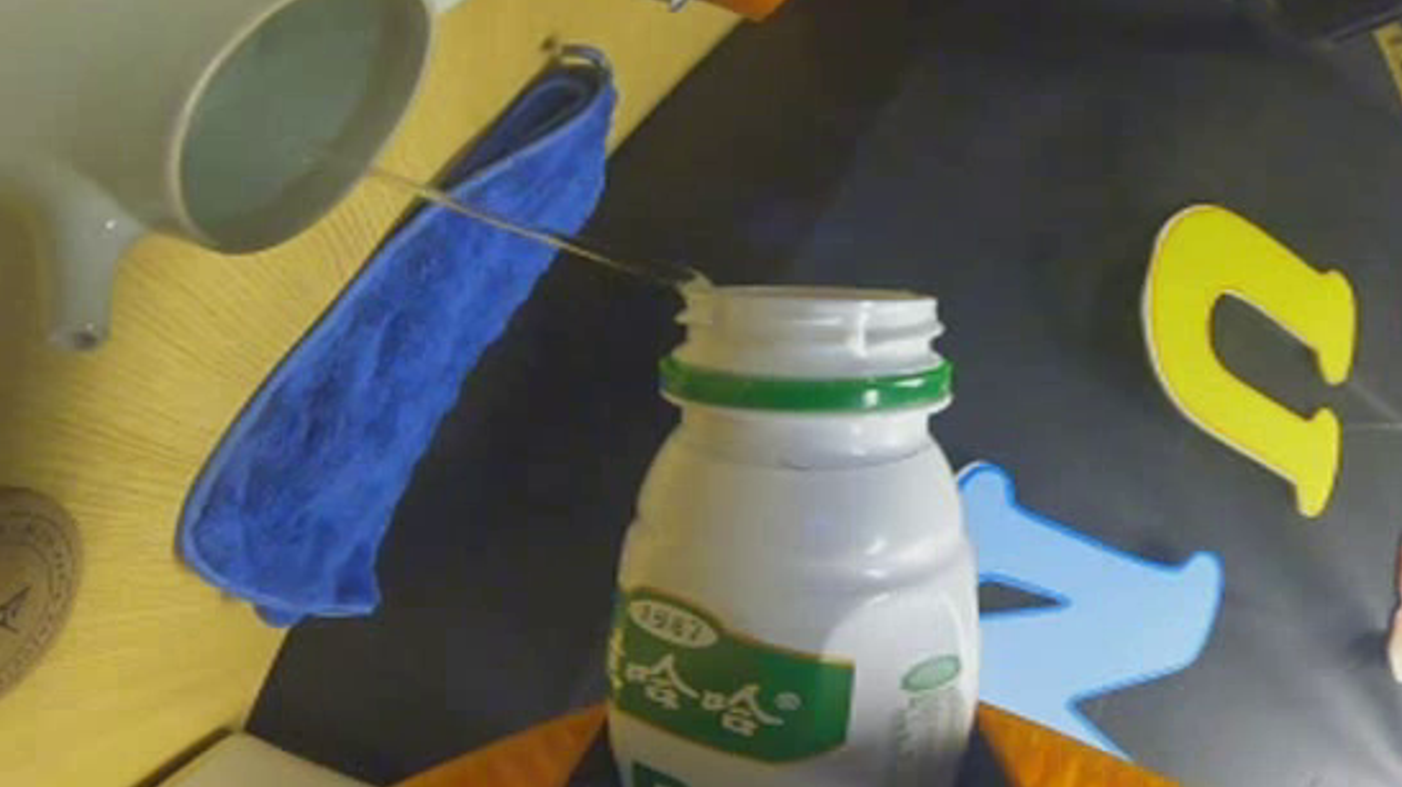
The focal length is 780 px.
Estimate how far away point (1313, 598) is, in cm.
56.1
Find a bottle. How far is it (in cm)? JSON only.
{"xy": [795, 637], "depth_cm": 9.8}
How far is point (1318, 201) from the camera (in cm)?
57.0
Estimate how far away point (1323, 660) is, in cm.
56.2
